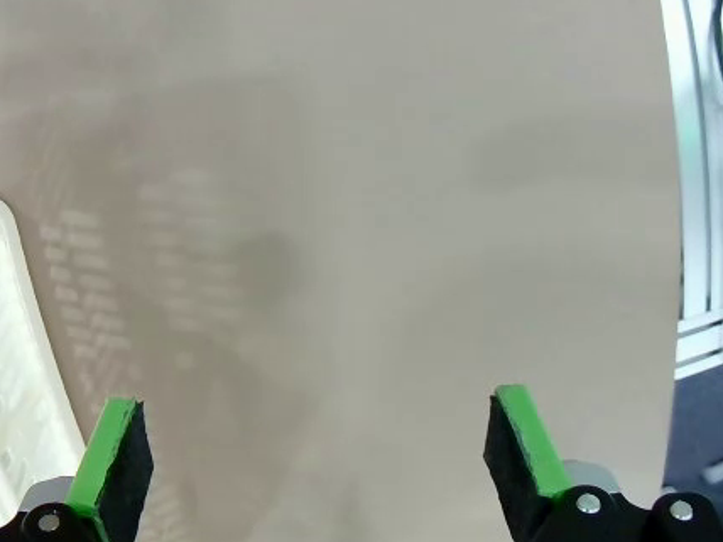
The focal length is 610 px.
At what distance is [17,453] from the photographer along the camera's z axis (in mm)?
273

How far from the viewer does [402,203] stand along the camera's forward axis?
28.9cm

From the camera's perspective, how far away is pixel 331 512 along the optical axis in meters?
0.352

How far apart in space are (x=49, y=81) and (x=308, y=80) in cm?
12.6

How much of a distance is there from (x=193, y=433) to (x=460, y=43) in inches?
9.76

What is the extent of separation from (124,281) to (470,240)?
0.174m

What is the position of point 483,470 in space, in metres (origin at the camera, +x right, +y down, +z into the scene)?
(0.073, 0.118, 0.347)

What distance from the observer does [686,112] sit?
414 millimetres

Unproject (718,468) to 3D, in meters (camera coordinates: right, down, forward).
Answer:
(1.011, 0.564, 1.470)

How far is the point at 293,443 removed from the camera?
0.332 metres

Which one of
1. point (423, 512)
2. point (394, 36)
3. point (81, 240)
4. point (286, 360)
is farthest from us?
point (423, 512)

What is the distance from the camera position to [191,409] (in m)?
0.322

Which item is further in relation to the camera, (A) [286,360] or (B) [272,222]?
(A) [286,360]

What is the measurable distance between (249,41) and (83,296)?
0.508 feet

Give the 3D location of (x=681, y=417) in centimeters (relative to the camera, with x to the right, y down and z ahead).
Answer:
(81.7, 37.9, 139.1)

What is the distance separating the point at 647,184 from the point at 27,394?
348mm

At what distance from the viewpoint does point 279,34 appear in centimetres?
25.9

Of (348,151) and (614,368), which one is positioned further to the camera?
(614,368)

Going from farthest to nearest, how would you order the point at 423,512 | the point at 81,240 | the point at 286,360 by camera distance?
the point at 423,512, the point at 286,360, the point at 81,240

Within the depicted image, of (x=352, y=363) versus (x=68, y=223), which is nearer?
(x=68, y=223)

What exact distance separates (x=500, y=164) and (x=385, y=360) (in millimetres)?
115

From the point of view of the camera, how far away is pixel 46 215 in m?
0.280

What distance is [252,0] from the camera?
253mm
